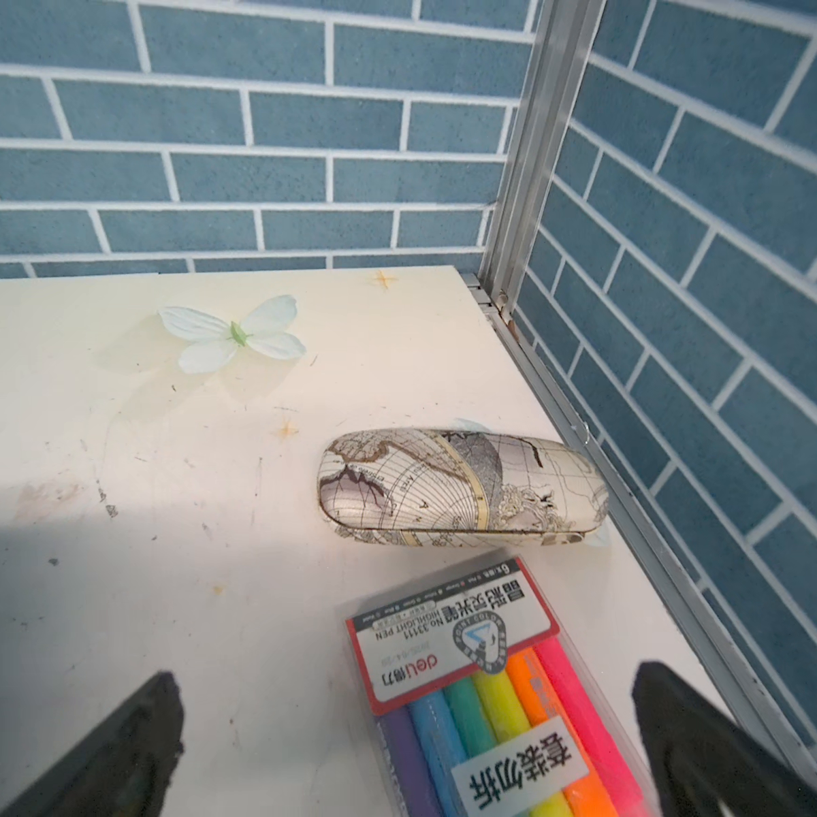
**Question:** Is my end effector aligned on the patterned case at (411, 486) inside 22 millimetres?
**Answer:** Nope.

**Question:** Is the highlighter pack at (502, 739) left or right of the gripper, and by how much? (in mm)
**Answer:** right by 41

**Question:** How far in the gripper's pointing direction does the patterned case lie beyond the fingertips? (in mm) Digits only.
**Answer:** 128

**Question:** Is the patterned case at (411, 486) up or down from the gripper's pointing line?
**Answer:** down

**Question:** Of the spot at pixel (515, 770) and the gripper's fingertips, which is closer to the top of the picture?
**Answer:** The gripper's fingertips.

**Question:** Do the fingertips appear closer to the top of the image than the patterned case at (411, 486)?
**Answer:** Nope.

